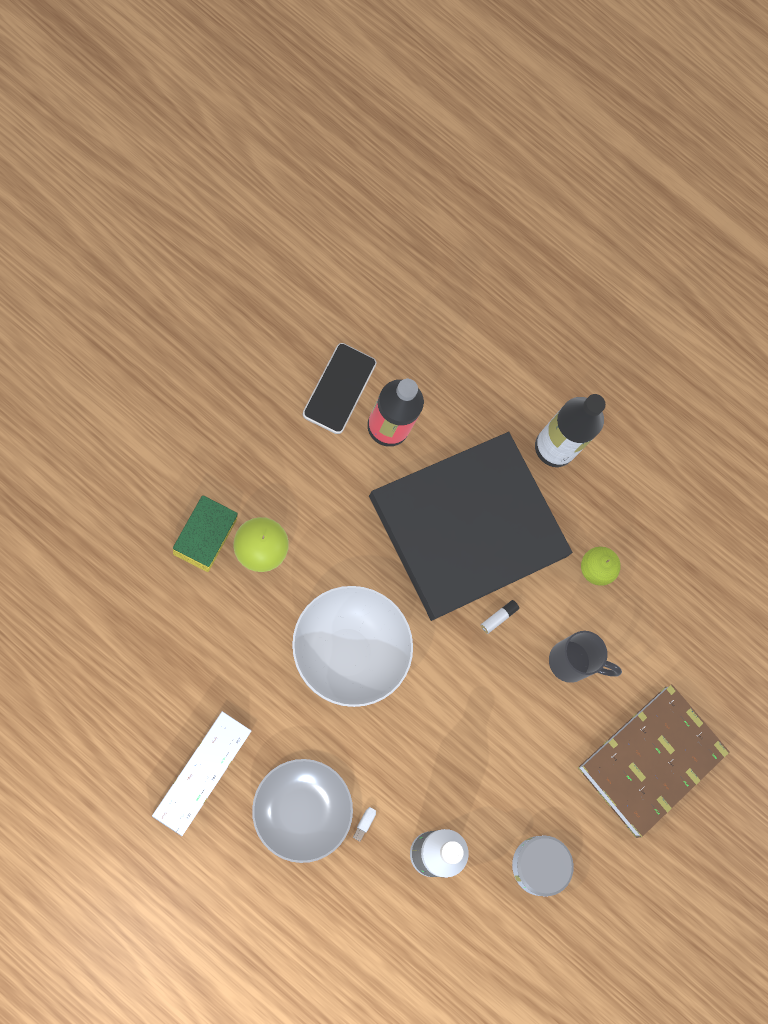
> depth of the box @ 469,525
Answer in a sentence.
That's 6.4 ft.
> So how far is the bowl @ 352,646 from the box @ 469,525? Tell me briefly.
Straight line: 0.9 ft.
> In this picture, how far from the camera is the battery @ 499,616? Tell me briefly.
Approximately 6.3 ft.
> Give me the range from the camera to the book @ 653,760. Answer in a sentence.
The camera is 6.2 ft from the book @ 653,760.
> I want to know how far the book @ 653,760 is from point 719,464. Tell me briefly.
Just about 1.7 ft.
> Camera distance of the bowl @ 352,646? Tell me briefly.
6.2 ft, roughly.
> Is point 203,0 nearer to the camera than point 156,862, or the other way round? Tell me briefly.
Closer: point 156,862
> Looking at this photo, what's the depth of point 681,702? Tell me briefly.
About 6.3 ft.
